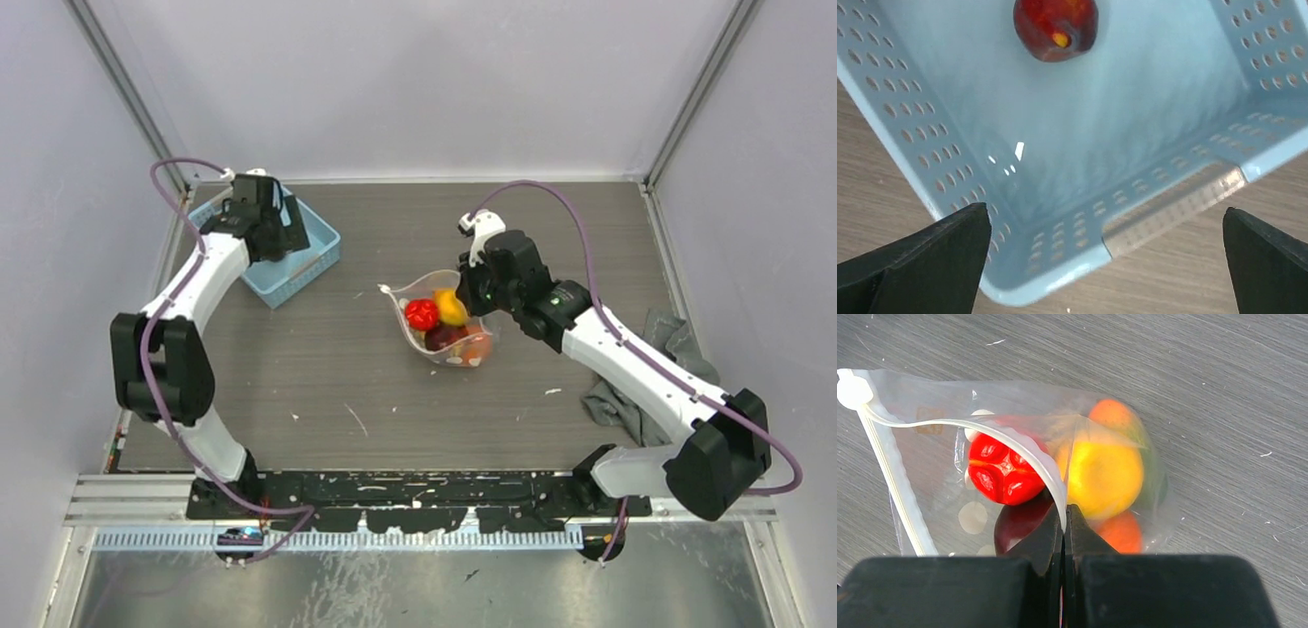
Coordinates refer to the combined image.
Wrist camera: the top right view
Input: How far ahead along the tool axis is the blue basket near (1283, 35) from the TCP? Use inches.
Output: 4
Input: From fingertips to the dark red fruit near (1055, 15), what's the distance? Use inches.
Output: 5
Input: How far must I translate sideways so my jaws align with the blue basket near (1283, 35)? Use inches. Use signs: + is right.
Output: +4
